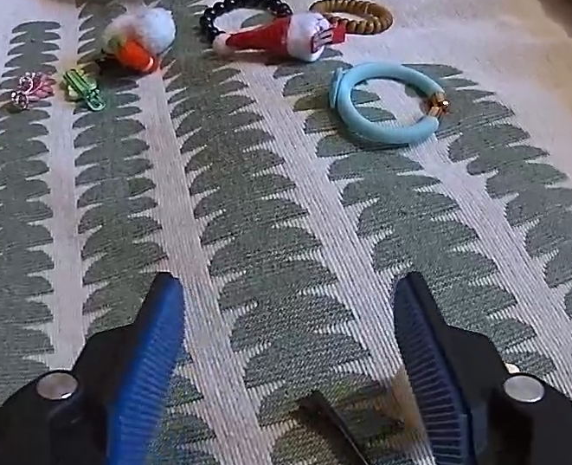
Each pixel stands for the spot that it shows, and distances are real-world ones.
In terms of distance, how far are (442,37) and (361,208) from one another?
0.162m

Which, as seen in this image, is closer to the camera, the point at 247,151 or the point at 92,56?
the point at 247,151

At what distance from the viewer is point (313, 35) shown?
0.286m

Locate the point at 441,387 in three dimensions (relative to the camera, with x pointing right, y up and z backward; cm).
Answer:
(2.6, -2.7, -8.7)

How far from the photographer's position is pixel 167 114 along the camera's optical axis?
29.8 cm

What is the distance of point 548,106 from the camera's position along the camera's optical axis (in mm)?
274

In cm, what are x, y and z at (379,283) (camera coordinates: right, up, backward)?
(3.7, -2.1, -21.1)

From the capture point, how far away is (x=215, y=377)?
0.201 meters

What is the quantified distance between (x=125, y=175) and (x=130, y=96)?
7.2cm

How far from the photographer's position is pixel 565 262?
0.686ft

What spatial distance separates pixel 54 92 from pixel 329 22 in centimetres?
19.5

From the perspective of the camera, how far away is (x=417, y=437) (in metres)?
0.181

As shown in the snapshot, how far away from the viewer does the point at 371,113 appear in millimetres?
268

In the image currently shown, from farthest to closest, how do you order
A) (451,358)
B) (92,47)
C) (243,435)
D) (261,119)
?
1. (92,47)
2. (261,119)
3. (243,435)
4. (451,358)

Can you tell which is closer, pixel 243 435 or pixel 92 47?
pixel 243 435

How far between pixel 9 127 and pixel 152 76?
10.3 cm

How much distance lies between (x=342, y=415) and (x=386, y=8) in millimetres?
282

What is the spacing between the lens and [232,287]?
0.717ft

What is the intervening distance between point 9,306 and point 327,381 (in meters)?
0.155

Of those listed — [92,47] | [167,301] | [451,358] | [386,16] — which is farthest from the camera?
[92,47]

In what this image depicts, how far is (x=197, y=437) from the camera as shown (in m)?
0.190

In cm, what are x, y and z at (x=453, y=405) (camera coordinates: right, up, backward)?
(2.6, -2.8, -8.0)

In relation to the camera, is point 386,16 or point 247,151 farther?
point 386,16
